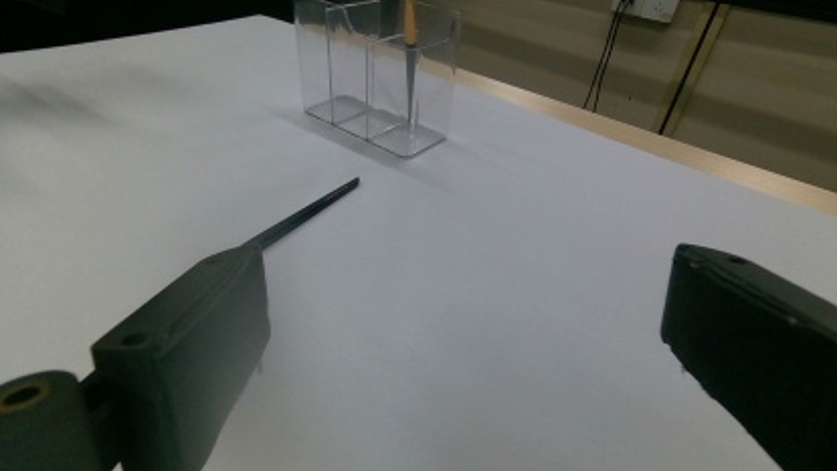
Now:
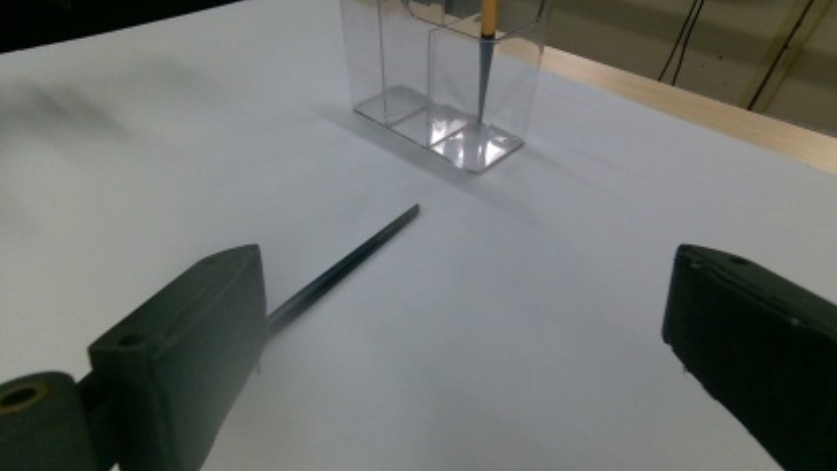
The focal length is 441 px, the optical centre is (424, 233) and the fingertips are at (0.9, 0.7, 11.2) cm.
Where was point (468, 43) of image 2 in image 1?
[398, 62]
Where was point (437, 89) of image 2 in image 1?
[375, 98]
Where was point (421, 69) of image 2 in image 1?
[361, 83]
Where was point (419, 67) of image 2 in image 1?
[360, 81]
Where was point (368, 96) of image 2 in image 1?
[318, 102]
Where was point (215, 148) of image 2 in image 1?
[186, 138]
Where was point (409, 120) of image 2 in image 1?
[352, 120]
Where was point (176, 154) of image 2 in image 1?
[154, 141]
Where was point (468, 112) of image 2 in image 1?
[400, 114]
